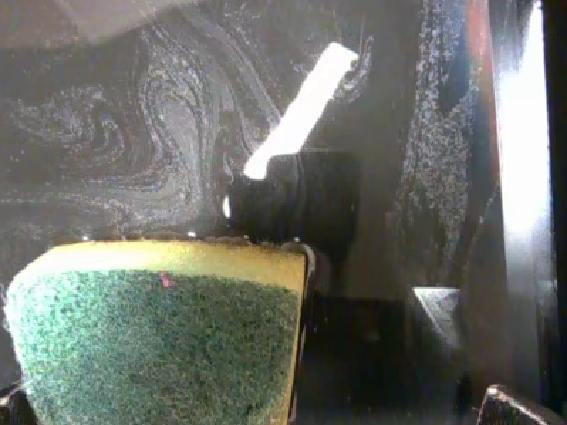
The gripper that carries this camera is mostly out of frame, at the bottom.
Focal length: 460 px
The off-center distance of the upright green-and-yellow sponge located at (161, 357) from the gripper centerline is 17 mm left.
